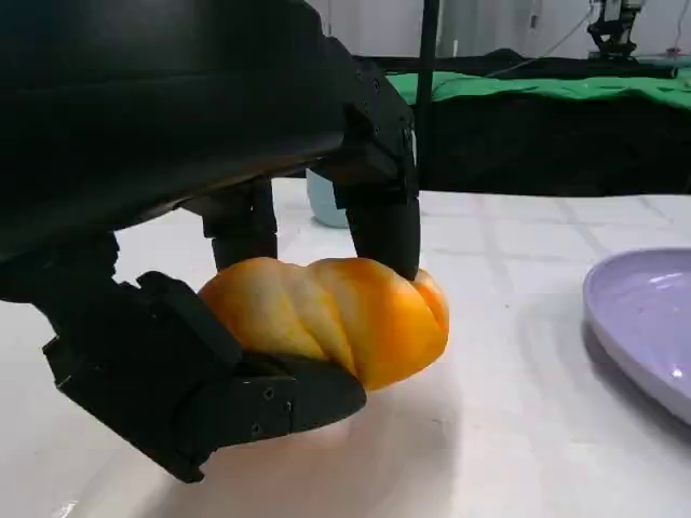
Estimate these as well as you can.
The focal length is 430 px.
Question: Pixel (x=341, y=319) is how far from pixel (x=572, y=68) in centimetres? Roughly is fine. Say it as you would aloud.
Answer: one hundred nine centimetres

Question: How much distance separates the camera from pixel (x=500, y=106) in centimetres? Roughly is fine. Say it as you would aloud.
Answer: seventy-one centimetres

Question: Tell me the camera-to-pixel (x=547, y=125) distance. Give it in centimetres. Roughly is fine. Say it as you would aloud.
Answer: seventy-one centimetres

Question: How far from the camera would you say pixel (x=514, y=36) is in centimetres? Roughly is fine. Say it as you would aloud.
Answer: one hundred sixty-six centimetres

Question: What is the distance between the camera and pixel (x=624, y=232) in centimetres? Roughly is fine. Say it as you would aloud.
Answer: forty centimetres

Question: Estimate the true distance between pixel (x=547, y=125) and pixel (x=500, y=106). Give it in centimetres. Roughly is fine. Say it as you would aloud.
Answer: nine centimetres

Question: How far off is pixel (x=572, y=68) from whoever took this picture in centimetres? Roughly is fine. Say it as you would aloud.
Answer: ninety-six centimetres

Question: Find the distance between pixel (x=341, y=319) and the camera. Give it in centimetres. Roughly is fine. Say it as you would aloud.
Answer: twelve centimetres

